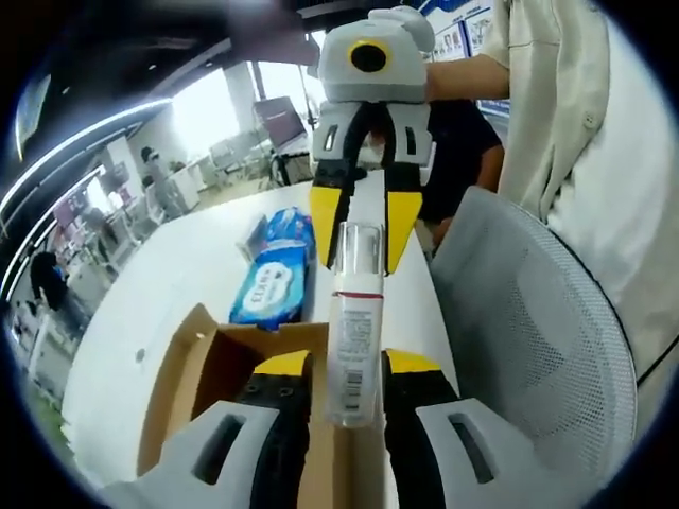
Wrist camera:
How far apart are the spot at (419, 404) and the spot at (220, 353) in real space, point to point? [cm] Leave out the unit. 24.9
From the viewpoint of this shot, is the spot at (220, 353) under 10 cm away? nope
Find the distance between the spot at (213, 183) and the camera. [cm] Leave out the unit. 400.4
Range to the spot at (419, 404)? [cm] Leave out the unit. 6.1
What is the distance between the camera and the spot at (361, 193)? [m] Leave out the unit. 0.626
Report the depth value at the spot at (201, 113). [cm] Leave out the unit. 348.3
